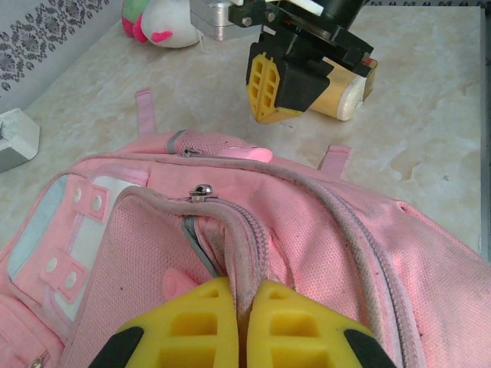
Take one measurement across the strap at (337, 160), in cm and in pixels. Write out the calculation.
True size ≈ 2.6 cm
Edge pixels: (325, 155), (345, 164)
Size in the image = √((345 − 325)² + (164 − 155)²) = 22 px
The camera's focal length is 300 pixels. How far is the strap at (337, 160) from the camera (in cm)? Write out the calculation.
Depth = focal length × true size / size in the image = 300 × 2.6 / 22 = 35.5 cm
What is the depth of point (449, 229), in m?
0.289
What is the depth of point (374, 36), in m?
0.484
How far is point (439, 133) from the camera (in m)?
0.355
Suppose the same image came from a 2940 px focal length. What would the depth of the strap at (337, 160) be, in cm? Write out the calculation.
Depth = focal length × true size / size in the image = 2940 × 2.6 / 22 = 347.5 cm
